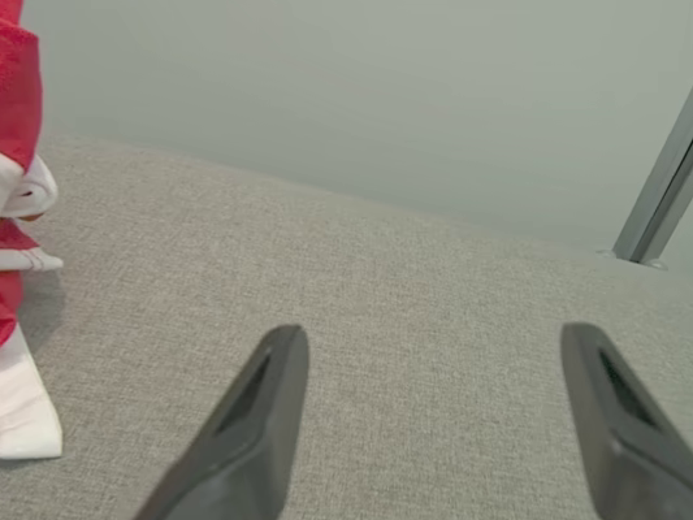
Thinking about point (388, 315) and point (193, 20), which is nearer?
point (388, 315)

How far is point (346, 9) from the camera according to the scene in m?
0.649

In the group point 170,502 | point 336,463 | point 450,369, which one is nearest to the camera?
point 170,502

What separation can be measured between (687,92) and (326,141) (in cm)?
39.6

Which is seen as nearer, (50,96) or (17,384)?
(17,384)

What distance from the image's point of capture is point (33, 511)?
0.202 metres

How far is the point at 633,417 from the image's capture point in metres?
0.077

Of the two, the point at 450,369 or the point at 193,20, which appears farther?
the point at 193,20

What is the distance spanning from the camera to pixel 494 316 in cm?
33.2

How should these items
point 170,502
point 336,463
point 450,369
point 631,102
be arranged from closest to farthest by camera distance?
point 170,502
point 336,463
point 450,369
point 631,102

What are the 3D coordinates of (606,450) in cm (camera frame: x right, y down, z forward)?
(3.3, 2.4, 7.6)

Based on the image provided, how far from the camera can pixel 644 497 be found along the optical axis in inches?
2.71

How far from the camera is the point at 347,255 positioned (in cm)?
36.4

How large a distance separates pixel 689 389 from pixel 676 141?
46.7cm

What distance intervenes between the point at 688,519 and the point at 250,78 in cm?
68.1

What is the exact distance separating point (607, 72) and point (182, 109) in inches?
17.85

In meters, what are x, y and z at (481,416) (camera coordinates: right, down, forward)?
(0.057, 0.067, 0.263)

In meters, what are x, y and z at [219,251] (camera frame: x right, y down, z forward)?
(-0.064, -0.004, 0.342)

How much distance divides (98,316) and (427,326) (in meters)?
0.146

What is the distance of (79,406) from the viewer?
23.8cm

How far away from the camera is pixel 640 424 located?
76 millimetres

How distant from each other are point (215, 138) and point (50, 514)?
1.881ft

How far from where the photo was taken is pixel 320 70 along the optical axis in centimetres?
68.2
